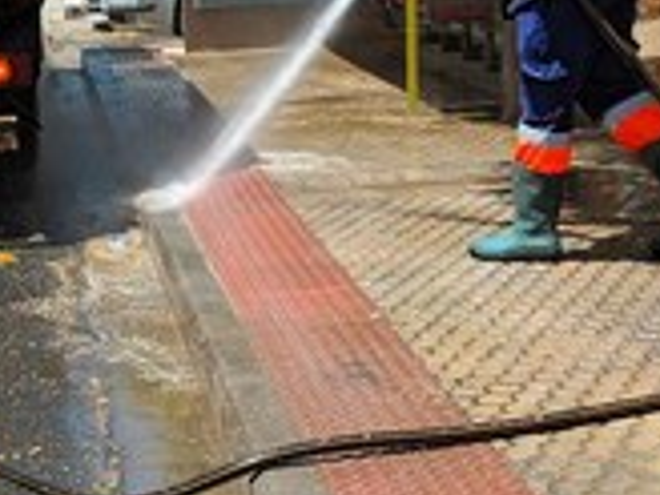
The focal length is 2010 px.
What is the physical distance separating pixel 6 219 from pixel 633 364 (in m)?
4.39

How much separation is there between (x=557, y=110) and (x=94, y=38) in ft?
36.1

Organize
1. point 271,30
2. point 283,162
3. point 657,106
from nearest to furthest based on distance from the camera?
point 657,106, point 283,162, point 271,30

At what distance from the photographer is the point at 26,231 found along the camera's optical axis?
928 cm

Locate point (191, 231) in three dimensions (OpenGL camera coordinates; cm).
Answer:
(-58, 7, -838)

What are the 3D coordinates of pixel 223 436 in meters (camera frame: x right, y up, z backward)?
(-0.32, -0.56, -5.98)

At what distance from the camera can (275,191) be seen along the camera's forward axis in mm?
9046

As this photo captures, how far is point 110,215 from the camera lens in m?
9.52

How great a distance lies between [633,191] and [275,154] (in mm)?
2081

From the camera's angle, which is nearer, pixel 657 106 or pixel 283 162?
pixel 657 106

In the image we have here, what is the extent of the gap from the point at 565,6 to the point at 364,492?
2801mm

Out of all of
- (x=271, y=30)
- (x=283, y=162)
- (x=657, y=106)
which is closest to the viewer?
(x=657, y=106)

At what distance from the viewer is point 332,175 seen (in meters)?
9.45

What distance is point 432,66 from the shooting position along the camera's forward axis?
12516mm

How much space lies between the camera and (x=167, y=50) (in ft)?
52.4

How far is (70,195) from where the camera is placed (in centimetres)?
1013

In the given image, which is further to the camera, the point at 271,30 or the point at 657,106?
the point at 271,30

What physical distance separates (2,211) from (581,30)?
12.0ft

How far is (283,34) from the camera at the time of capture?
14.4m

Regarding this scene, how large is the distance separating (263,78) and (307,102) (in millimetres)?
1232

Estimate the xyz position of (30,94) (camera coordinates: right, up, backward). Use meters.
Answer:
(-1.29, 0.66, -8.62)

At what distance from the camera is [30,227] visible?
369 inches
